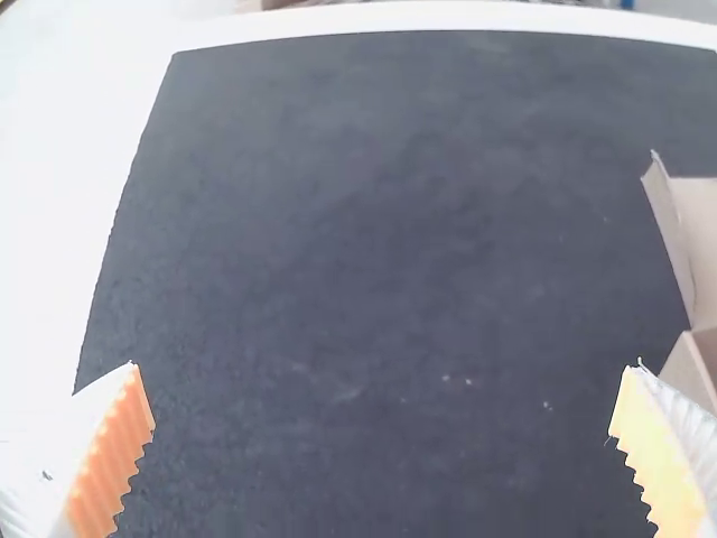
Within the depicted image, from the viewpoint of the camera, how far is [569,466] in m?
0.385

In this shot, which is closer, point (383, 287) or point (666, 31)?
point (383, 287)

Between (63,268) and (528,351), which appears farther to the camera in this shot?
(63,268)

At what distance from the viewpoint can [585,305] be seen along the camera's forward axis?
0.486m

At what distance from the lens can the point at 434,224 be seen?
0.552 metres

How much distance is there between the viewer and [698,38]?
95.9 cm

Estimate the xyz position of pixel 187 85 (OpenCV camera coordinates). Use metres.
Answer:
(-0.265, -0.259, 0.751)

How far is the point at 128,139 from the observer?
665 mm

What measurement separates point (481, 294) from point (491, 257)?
0.147ft

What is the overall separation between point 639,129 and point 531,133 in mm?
151

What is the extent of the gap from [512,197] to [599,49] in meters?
0.443

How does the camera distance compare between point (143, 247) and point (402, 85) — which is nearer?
point (143, 247)

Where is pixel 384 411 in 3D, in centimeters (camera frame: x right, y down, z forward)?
(-0.1, 9.0, 41.8)

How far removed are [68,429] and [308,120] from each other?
2.018ft

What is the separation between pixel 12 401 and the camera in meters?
0.411

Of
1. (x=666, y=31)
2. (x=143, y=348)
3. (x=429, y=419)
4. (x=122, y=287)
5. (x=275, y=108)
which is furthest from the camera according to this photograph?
(x=666, y=31)

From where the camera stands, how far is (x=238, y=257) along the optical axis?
52.1 centimetres

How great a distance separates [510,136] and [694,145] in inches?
9.83

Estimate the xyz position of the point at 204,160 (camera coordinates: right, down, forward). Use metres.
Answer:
(-0.194, -0.127, 0.625)

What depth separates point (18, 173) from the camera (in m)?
0.632

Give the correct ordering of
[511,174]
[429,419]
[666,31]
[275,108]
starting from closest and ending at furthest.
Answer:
[429,419]
[511,174]
[275,108]
[666,31]

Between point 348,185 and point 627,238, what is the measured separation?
27.3cm

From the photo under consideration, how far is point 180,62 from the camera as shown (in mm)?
806
